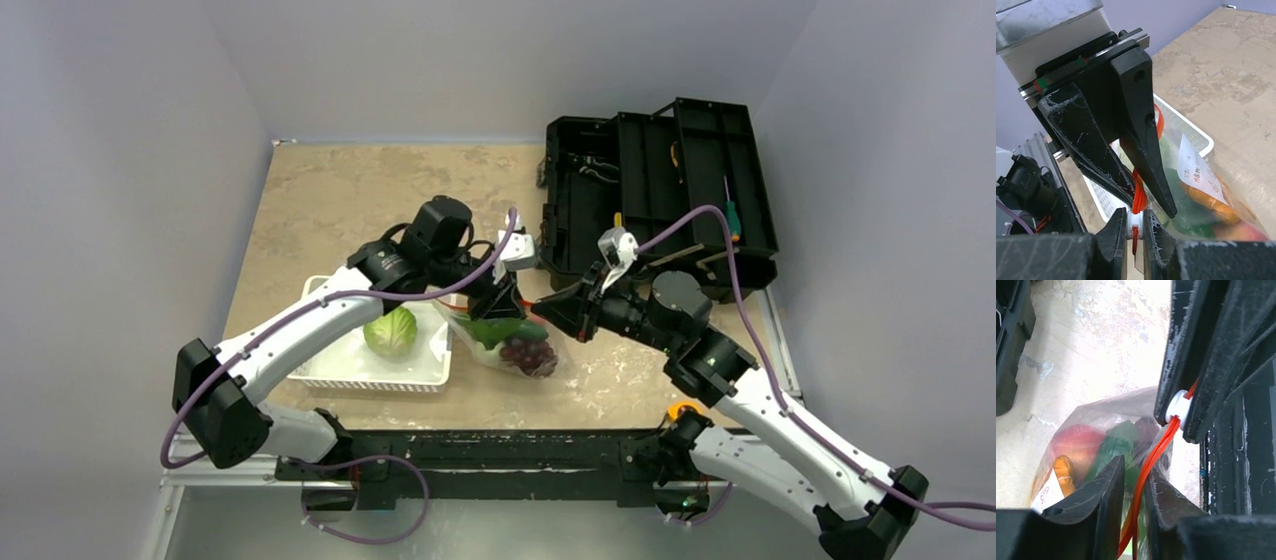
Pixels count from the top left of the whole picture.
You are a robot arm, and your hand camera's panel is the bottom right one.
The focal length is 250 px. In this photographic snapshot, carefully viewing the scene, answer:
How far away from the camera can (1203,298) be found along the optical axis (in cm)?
8.1

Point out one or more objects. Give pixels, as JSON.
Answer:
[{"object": "orange-red zipper strip", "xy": [1148, 458]}, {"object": "green cucumber", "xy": [1116, 445]}]

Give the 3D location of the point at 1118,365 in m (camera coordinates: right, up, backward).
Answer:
(-0.028, 0.087, -0.403)

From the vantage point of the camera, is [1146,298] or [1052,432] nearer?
[1052,432]

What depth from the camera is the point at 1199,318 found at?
0.279 ft

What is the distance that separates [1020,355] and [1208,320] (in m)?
0.356

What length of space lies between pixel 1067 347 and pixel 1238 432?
303mm

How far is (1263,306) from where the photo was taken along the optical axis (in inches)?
2.83

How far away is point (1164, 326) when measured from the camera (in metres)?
0.432

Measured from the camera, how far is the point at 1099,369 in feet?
1.301

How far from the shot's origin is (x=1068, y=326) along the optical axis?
406 mm

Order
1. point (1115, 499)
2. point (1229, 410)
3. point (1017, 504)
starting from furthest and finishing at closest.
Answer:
point (1229, 410), point (1017, 504), point (1115, 499)

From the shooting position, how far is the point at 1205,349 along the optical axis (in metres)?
0.092

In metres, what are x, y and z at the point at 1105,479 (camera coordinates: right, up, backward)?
(-0.013, -0.025, -0.105)

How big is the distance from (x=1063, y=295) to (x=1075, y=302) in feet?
0.068

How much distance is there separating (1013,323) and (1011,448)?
0.539ft

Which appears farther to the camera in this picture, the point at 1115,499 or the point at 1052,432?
the point at 1052,432

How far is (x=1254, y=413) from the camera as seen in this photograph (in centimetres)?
40.9
